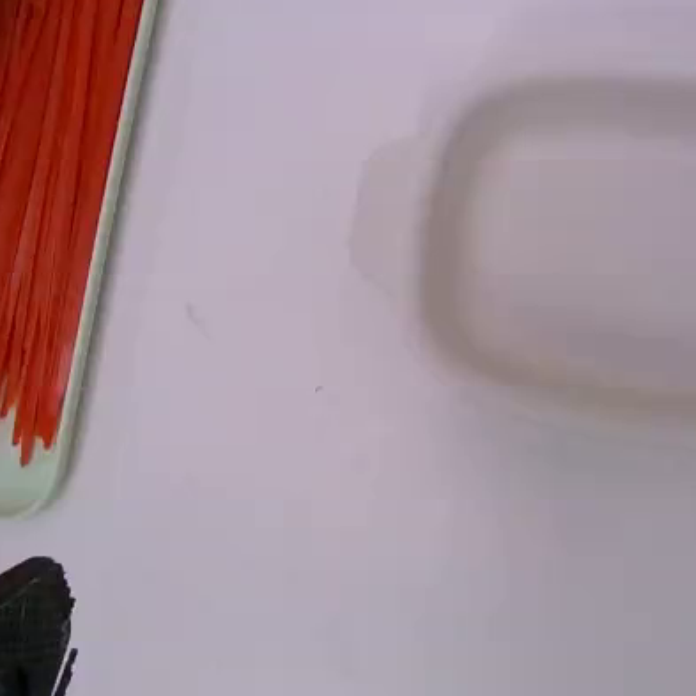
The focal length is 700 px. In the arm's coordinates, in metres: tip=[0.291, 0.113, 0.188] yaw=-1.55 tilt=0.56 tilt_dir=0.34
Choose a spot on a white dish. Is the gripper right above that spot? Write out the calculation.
White dish: at (663, 250)
Going straight down, the gripper lands at: (502, 450)
Error right in the picture ≈ 0.072 m
Error up in the picture ≈ 0.088 m
Picture right, in the arm's axes = (cos(yaw), sin(yaw)) = (cos(-1.55), sin(-1.55)) = (0.021, -1.000)
Picture up, in the arm's axes = (-sin(yaw), cos(yaw)) = (1.000, 0.021)
Move = error right × picture right + error up × picture up = 0.072 × (0.021, -1.000) + 0.088 × (1.000, 0.021) = (0.090, -0.070) m
Goal = tip + move = (0.291, 0.113) + (0.090, -0.070) = (0.381, 0.043) m
Distance to move = √(0.090² + (-0.070)²) = 0.114 m
Lined up (within 0.02 m)? 0.114 ≥ 0.02, so no
